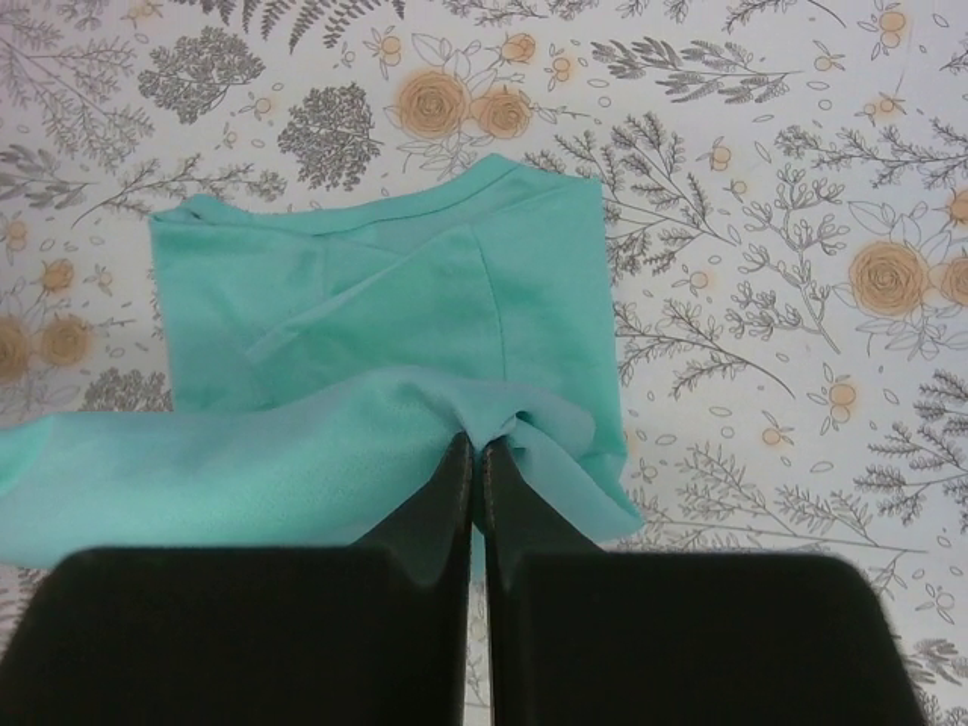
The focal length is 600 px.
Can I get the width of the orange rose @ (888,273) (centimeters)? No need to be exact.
around 4 cm
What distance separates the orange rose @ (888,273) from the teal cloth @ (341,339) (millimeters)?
around 289 mm
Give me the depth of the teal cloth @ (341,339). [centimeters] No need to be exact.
around 32 cm
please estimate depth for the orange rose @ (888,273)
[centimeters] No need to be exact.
around 31 cm
